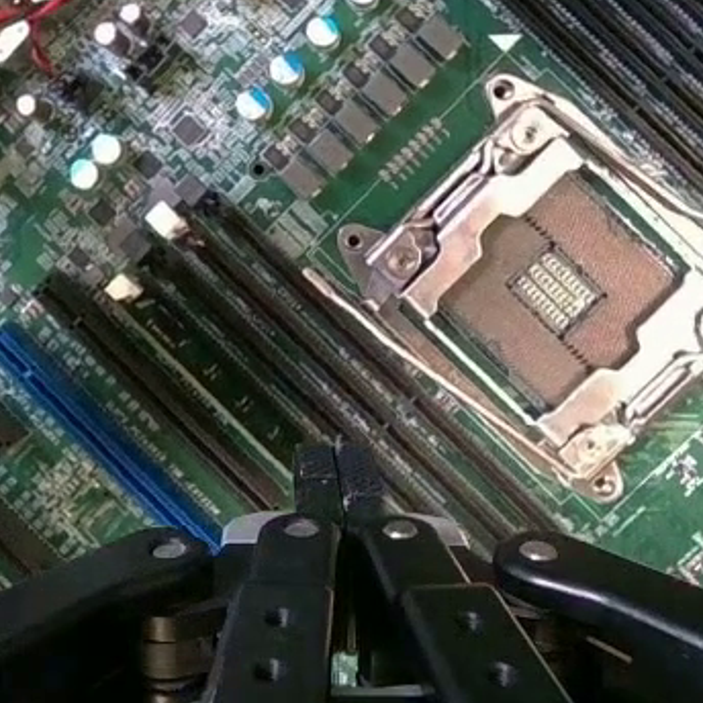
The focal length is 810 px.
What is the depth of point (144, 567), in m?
0.099
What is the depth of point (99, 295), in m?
0.226
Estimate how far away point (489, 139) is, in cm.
21.0
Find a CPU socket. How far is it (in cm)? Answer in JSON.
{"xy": [552, 283], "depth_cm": 21.2}
